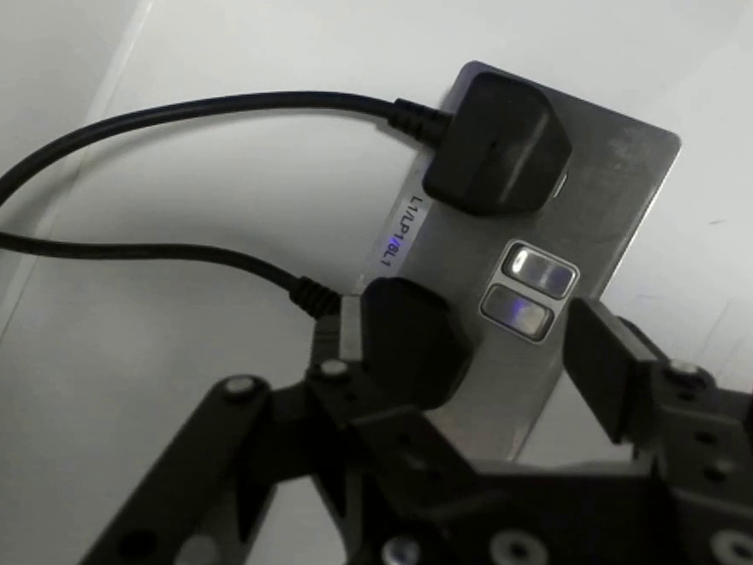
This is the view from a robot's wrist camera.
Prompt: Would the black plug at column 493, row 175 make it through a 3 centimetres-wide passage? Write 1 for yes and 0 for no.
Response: 0

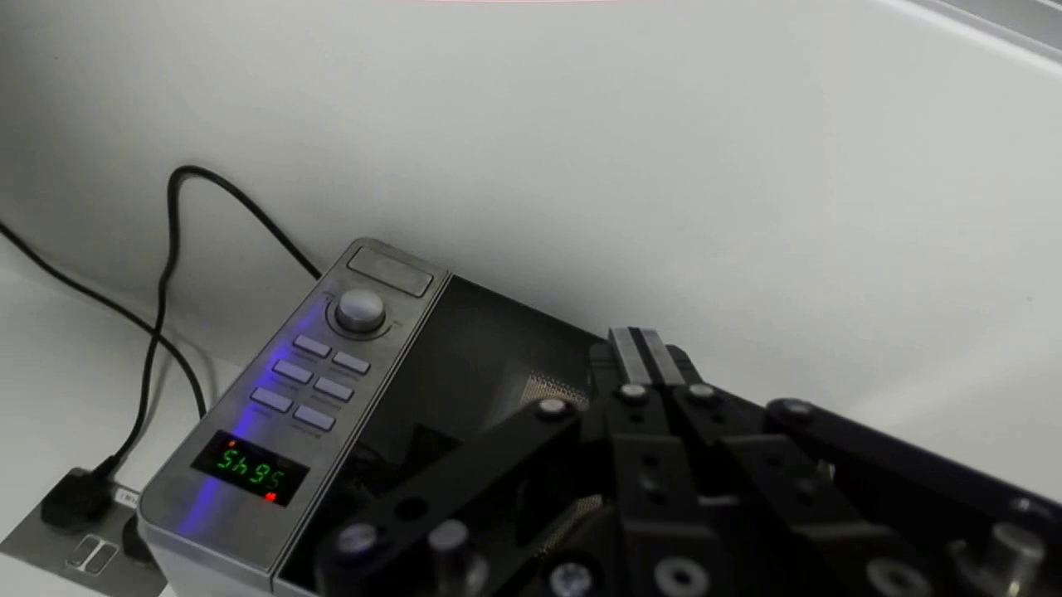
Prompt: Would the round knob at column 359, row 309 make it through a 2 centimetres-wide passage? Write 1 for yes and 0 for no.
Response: 0

